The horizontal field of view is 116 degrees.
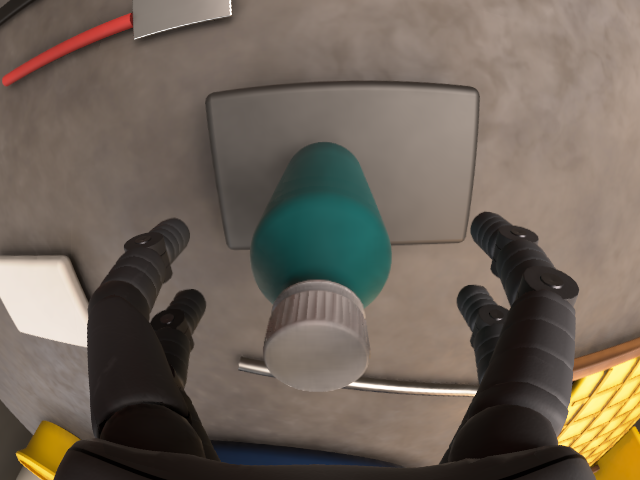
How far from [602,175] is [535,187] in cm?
11.3

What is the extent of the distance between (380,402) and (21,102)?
66.3 centimetres

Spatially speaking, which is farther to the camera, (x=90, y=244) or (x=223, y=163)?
(x=90, y=244)

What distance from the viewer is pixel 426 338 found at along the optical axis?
379 millimetres

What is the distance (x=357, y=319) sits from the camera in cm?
8.3

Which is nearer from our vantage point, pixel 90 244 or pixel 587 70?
pixel 587 70

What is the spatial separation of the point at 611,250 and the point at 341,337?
473mm

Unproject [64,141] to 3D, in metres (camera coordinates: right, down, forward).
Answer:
(-0.295, -0.114, 0.270)

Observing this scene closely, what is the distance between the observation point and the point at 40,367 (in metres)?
0.483

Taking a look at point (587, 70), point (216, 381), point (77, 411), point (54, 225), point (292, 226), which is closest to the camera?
point (292, 226)

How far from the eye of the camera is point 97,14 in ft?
0.685

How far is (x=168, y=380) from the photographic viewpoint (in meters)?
0.052

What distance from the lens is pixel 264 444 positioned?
51.1cm

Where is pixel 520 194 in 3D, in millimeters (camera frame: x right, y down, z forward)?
(214, -49, 289)

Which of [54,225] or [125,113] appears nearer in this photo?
[125,113]

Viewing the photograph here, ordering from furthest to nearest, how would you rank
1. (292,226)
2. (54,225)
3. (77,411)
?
(77,411)
(54,225)
(292,226)

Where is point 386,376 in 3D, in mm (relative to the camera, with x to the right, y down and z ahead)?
(94, 193, 414)

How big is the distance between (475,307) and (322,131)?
165 millimetres

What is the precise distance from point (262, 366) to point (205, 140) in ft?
0.935

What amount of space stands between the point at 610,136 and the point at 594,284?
219 mm

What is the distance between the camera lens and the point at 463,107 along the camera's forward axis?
21.4cm

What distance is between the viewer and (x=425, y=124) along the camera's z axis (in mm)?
222

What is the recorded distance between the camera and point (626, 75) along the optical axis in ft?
0.693
